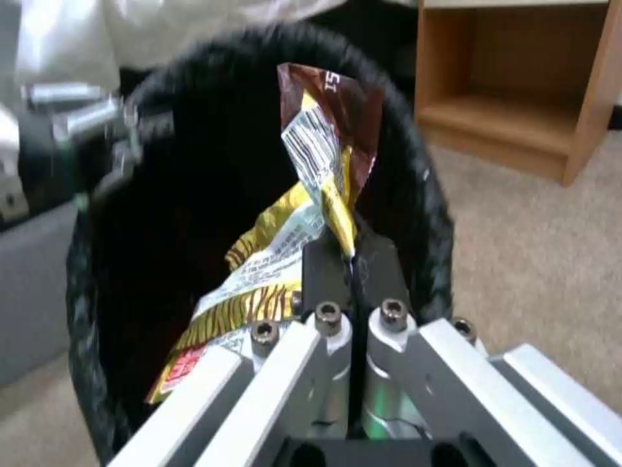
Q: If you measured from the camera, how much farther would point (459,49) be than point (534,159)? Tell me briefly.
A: The extra depth of point (459,49) over point (534,159) is 9.2 in.
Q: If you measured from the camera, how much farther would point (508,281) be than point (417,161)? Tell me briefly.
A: The extra depth of point (508,281) over point (417,161) is 12.6 in.
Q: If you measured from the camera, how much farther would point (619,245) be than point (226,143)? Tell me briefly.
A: The extra depth of point (619,245) over point (226,143) is 10.5 in.
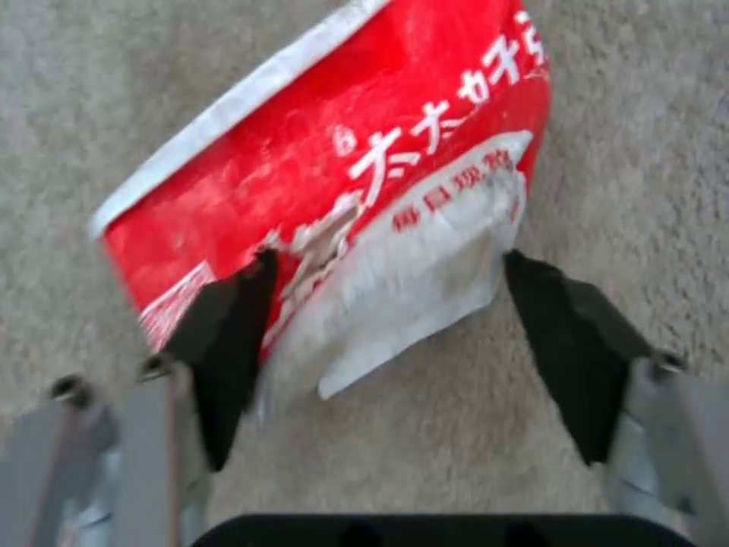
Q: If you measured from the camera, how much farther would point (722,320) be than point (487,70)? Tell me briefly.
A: The extra depth of point (722,320) over point (487,70) is 0.9 in.
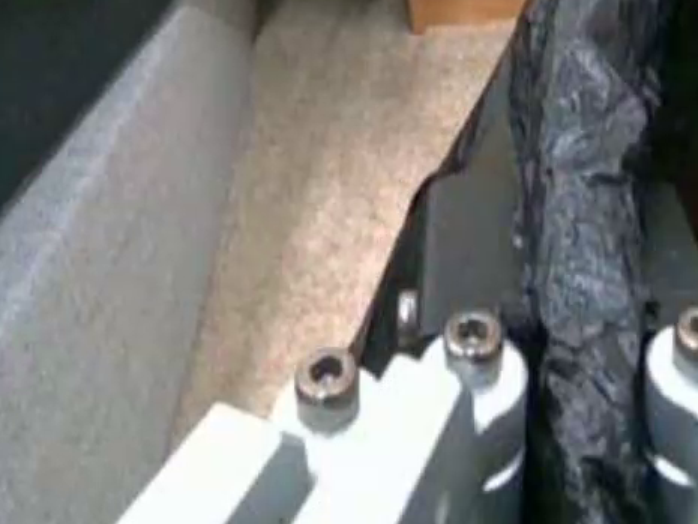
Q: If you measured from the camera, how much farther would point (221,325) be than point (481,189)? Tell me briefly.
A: The extra depth of point (221,325) over point (481,189) is 20.1 in.
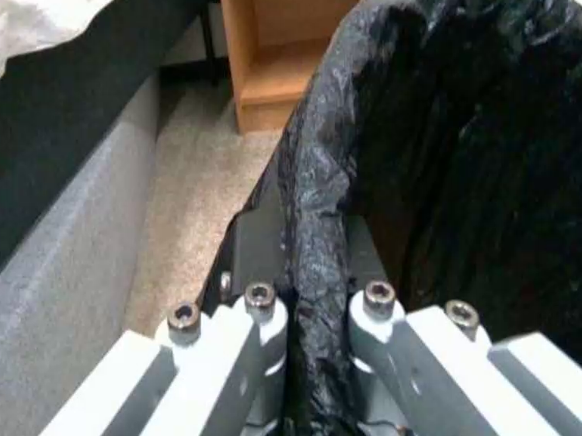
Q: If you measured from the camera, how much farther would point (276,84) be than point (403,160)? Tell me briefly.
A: The extra depth of point (276,84) over point (403,160) is 27.5 in.
